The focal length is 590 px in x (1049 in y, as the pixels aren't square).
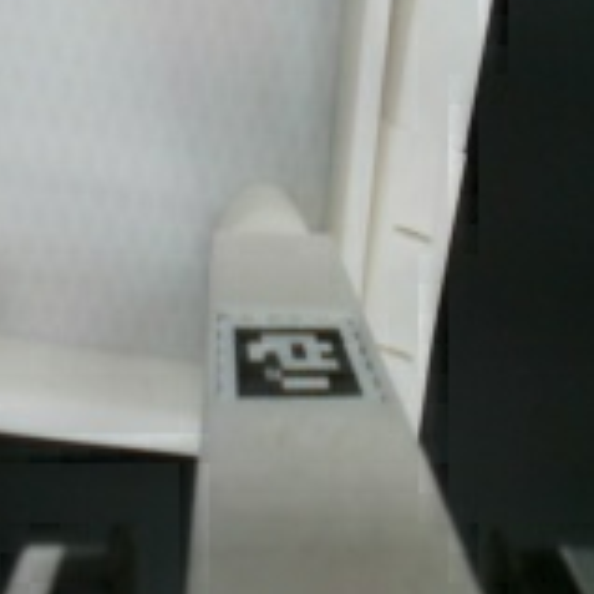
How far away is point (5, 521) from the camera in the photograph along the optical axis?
0.631 feet

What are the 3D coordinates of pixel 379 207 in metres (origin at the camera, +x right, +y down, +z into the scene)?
(0.023, -0.014, 0.164)

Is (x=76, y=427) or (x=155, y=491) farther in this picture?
(x=155, y=491)

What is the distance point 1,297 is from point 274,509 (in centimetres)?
13.5

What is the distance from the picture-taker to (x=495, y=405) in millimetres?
210

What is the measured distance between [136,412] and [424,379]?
82 millimetres

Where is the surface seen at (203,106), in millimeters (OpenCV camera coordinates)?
(-28, -33, 178)

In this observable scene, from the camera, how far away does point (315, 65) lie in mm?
180

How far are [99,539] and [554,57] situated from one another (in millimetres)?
174

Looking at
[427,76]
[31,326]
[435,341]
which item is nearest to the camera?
[427,76]

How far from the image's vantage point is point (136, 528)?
0.199 meters

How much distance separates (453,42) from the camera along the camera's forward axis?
0.158 metres

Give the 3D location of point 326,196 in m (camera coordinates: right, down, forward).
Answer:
(0.009, -0.018, 0.185)

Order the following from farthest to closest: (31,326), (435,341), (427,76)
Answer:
(435,341) → (31,326) → (427,76)

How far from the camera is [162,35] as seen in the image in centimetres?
17.3

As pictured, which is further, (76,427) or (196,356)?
(196,356)

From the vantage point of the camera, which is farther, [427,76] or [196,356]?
[196,356]

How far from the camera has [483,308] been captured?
0.203m

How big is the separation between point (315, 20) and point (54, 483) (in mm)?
119

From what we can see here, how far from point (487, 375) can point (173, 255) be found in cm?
11.0

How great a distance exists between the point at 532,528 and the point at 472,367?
0.146 feet

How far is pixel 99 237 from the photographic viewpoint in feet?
0.589

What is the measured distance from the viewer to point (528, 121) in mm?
195
